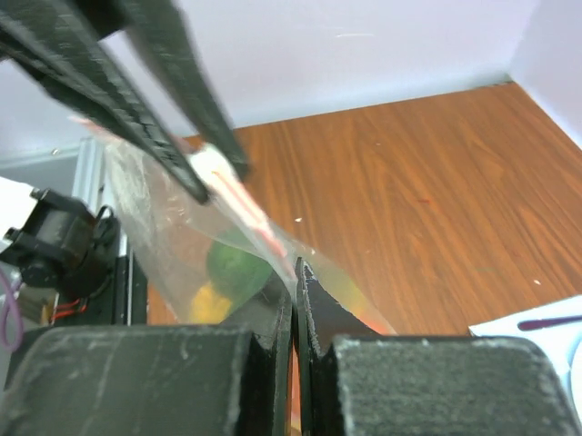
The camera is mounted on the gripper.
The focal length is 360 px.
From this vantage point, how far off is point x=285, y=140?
0.617 m

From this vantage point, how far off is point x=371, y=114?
0.647 m

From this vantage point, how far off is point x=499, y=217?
0.510 m

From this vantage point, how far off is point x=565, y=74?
0.595 m

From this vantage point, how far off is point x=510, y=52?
0.684 m

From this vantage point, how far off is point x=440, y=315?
0.433 m

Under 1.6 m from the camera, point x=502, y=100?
Yes

